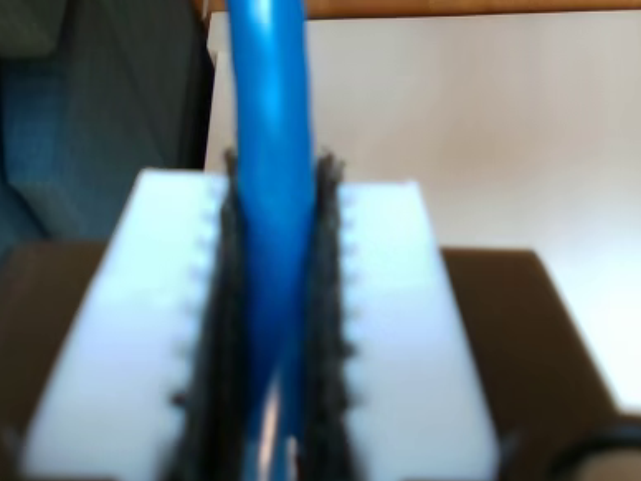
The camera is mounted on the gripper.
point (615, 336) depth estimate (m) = 1.81
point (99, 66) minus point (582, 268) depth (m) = -0.50
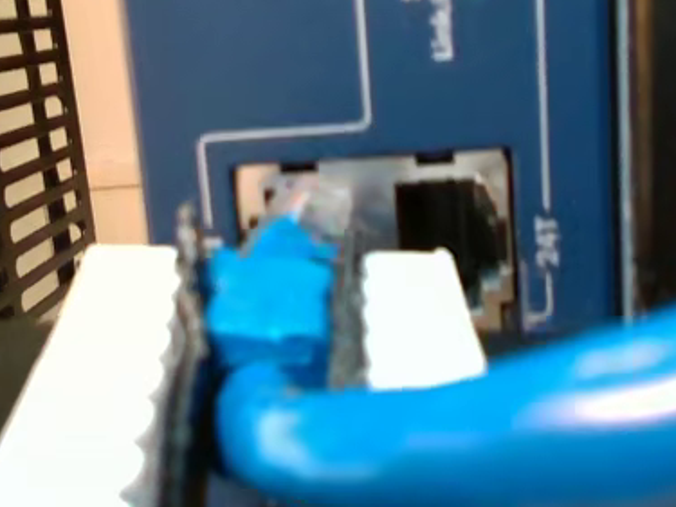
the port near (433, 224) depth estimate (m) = 0.10
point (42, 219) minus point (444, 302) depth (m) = 0.37
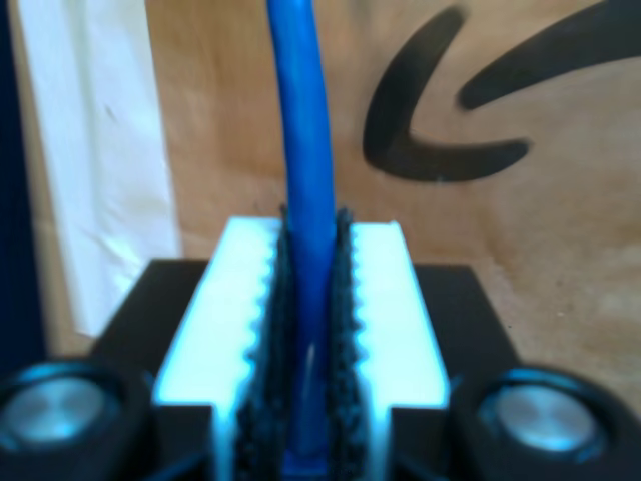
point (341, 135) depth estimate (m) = 0.20
